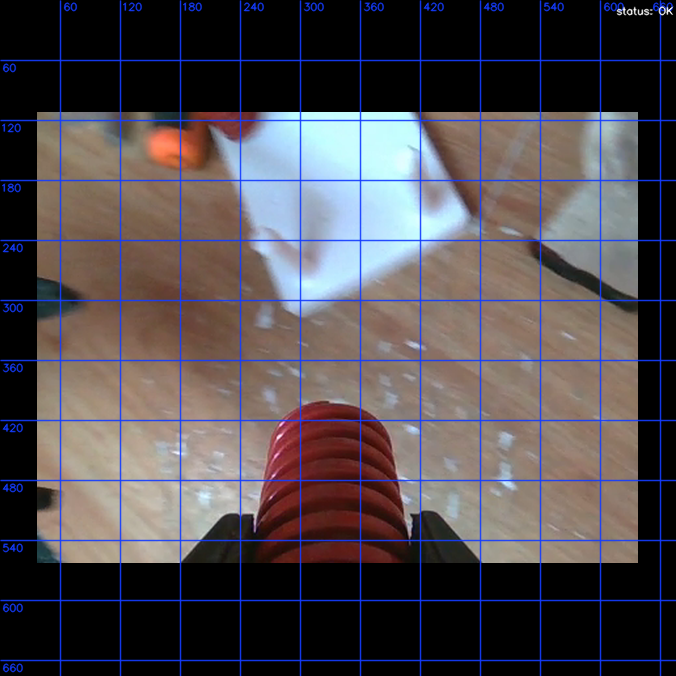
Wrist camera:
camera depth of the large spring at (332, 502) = 3.4 inches.
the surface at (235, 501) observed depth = 12.5 inches.
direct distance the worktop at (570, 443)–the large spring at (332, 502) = 8.7 inches.
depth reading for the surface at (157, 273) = 14.5 inches.
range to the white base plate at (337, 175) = 12.6 inches.
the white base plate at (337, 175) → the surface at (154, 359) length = 7.0 inches.
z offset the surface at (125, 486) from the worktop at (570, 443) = 3.1 inches.
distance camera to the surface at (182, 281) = 14.2 inches.
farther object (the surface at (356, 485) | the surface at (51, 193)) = The surface at (51, 193).
